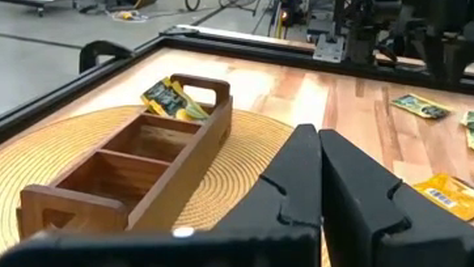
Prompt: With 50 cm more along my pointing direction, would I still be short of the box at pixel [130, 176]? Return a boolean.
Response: false

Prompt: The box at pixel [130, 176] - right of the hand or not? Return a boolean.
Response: false

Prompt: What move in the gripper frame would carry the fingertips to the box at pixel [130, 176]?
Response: left: 14.1 cm, down: 15.0 cm, forward: 20.9 cm

